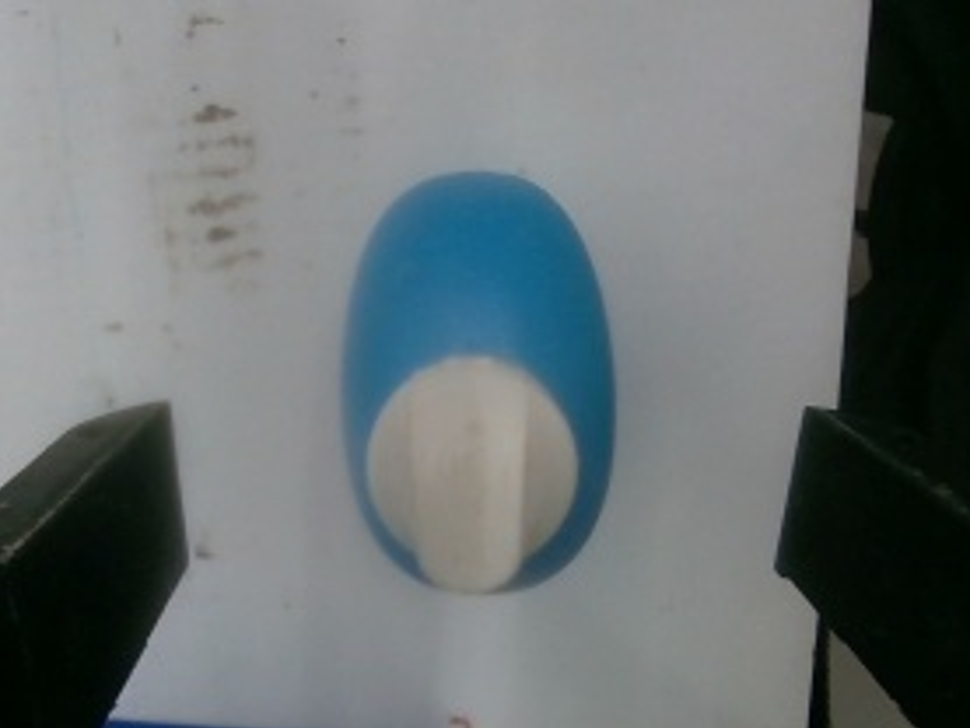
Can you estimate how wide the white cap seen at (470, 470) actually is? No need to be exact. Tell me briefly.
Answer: The true width of the white cap seen at (470, 470) is 3cm.
